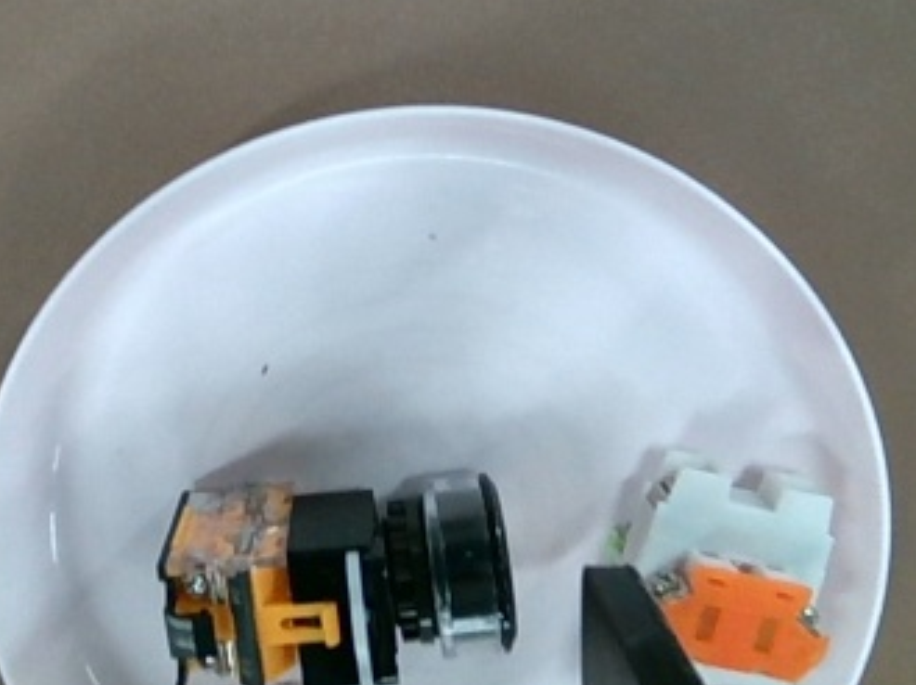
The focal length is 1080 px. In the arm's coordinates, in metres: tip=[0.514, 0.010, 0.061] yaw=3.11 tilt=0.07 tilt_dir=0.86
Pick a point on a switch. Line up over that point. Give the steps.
Switch: pixel (329, 594)
Going straight down, the gripper lands at: (293, 423)
Offset right in the picture ≈ 0.008 m
Offset up in the picture ≈ -0.022 m
Picture right, in the arm's axes = (cos(yaw), sin(yaw)) = (cos(3.11), sin(3.11)) = (-1.000, 0.032)
Picture up, in the arm's axes = (-sin(yaw), cos(yaw)) = (-0.032, -1.000)
Move = offset right × picture right + offset up × picture up = 0.008 × (-1.000, 0.032) + (-0.022) × (-0.032, -1.000) = (-0.007, 0.022) m
Target = tip + move = (0.514, 0.010) + (-0.007, 0.022) = (0.507, 0.032) m
Distance to move = √((-0.007)² + 0.022²) = 0.023 m
Lined up to begin with (within 0.02 m)? 0.023 ≥ 0.02, so no
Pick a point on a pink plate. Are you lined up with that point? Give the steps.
Pink plate: pixel (160, 277)
Going straight down, the gripper lands at: (293, 423)
Offset right in the picture ≈ -0.027 m
Offset up in the picture ≈ 0.033 m
Picture right, in the arm's axes = (cos(yaw), sin(yaw)) = (cos(3.11), sin(3.11)) = (-1.000, 0.032)
Picture up, in the arm's axes = (-sin(yaw), cos(yaw)) = (-0.032, -1.000)
Move = offset right × picture right + offset up × picture up = -0.027 × (-1.000, 0.032) + 0.033 × (-0.032, -1.000) = (0.026, -0.034) m
Target = tip + move = (0.514, 0.010) + (0.026, -0.034) = (0.540, -0.024) m
Distance to move = √(0.026² + (-0.034)²) = 0.043 m
Lined up (within 0.02 m)? 0.043 ≥ 0.02, so no
